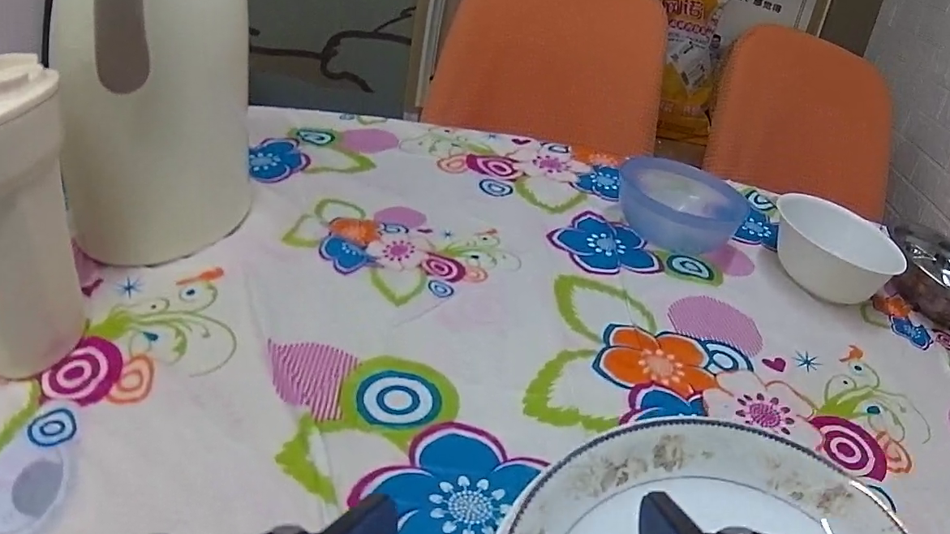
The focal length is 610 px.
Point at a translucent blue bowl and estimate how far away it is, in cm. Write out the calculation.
Location: (674, 218)
Edges: (620, 193), (740, 223)
Size in the image = √((740 - 620)² + (223 - 193)²) = 124 px
Actual size ≈ 8.7 cm
Distance = focal length × actual size / size in the image = 610 × 8.7 / 124 = 42.8 cm
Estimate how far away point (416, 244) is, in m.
0.372
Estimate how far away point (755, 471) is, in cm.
22.7
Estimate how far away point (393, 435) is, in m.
0.259
